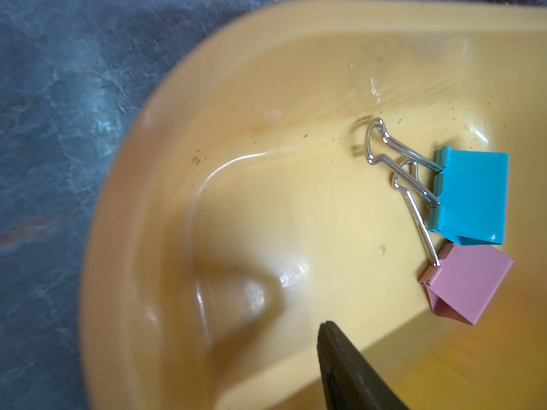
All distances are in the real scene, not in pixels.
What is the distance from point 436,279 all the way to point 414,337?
0.122ft

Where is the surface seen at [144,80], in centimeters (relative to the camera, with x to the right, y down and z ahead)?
(-5.0, -4.5, 8.4)

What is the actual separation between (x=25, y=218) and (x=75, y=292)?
0.095 feet

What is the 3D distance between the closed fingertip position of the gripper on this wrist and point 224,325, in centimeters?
1.3

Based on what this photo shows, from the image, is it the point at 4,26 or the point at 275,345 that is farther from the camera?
the point at 275,345

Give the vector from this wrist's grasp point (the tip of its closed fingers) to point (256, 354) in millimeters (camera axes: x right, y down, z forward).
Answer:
(1, 15, 11)

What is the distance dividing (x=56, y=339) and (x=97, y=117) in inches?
3.00

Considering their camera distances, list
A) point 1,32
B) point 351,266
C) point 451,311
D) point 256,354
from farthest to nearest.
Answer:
point 451,311 > point 351,266 > point 256,354 > point 1,32

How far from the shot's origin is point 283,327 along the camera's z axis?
0.371 feet

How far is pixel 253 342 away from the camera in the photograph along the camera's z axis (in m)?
0.11

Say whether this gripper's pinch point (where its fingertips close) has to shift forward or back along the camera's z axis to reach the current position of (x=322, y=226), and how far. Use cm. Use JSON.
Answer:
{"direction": "forward", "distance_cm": 2.5}

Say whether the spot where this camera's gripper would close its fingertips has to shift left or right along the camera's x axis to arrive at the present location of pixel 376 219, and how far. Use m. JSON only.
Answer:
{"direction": "right", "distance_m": 0.067}

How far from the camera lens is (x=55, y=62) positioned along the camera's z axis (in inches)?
2.83

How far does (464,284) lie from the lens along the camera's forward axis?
15.7 centimetres

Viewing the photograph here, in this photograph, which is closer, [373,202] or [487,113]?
[373,202]

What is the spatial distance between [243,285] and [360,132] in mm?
95

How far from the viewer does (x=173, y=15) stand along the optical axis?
0.288 ft

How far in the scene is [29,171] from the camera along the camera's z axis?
70 mm

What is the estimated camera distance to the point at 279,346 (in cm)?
11.2

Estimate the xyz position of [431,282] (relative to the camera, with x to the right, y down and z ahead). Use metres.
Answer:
(0.098, 0.046, 0.155)

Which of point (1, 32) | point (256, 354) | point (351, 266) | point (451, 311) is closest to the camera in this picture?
point (1, 32)

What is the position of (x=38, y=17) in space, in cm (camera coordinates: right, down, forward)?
(-7.9, -5.9, 6.9)

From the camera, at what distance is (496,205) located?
14.6 cm

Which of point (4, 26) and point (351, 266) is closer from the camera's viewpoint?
point (4, 26)

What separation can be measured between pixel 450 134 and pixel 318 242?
0.383 ft

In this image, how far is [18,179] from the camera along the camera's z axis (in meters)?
0.07

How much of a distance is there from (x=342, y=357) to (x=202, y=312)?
0.06 metres
